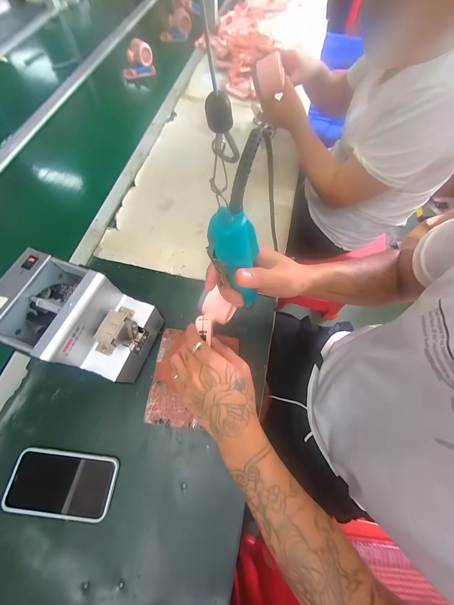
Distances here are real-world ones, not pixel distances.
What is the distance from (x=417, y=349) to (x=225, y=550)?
13.80 inches

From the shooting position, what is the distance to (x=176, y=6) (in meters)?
0.859

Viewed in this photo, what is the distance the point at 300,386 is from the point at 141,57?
112.1cm

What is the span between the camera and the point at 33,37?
0.936m

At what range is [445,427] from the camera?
20.5cm

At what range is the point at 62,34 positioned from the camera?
972 millimetres

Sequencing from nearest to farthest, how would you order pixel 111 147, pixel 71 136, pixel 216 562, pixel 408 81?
pixel 216 562
pixel 408 81
pixel 71 136
pixel 111 147

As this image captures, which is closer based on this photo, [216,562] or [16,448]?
[216,562]

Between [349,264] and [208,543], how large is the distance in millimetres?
449

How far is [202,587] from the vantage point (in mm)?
275

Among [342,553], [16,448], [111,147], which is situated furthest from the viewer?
[111,147]

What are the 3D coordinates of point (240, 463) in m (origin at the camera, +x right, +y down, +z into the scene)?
(0.016, 0.188, 0.256)

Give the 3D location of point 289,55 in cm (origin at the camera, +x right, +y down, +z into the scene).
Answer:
(13.9, -55.4, 49.1)

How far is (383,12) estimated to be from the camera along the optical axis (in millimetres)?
742

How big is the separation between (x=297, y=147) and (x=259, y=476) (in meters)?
0.666

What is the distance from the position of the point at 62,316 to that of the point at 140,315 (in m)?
0.101

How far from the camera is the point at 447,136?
1.227 feet

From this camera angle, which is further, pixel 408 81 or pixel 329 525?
pixel 408 81

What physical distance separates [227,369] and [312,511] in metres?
0.177

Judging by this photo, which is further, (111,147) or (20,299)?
(111,147)

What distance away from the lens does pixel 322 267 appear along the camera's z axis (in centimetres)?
32.7

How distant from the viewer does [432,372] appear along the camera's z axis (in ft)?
0.736

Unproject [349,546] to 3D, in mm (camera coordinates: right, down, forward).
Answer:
(132, 263, 237)
